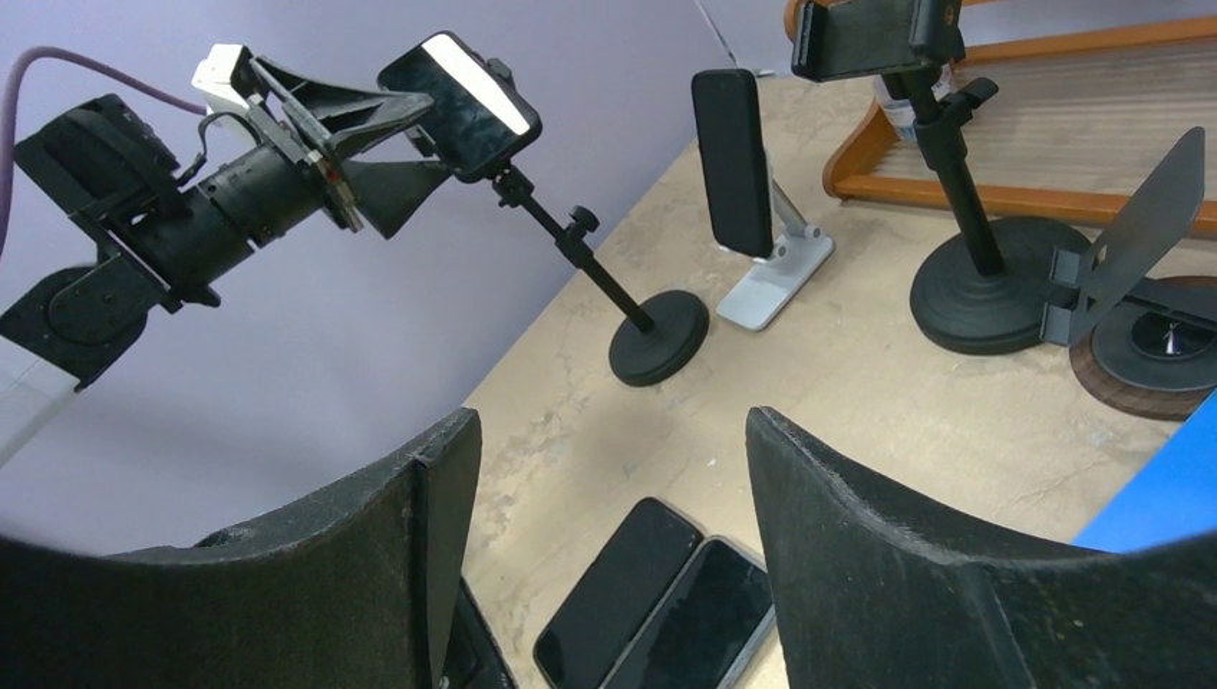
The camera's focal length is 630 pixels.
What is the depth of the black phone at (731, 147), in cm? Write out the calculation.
Physical size ~ 14.8 cm
Edge pixels: (721, 70), (746, 254)
Size in pixels = sqrt((746 - 721)**2 + (254 - 70)**2) = 186 px
Depth = focal length * physical size / size in pixels = 630 * 14.8 / 186 = 50.1 cm
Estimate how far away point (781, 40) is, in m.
0.810
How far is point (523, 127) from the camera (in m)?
0.443
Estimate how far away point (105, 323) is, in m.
0.377
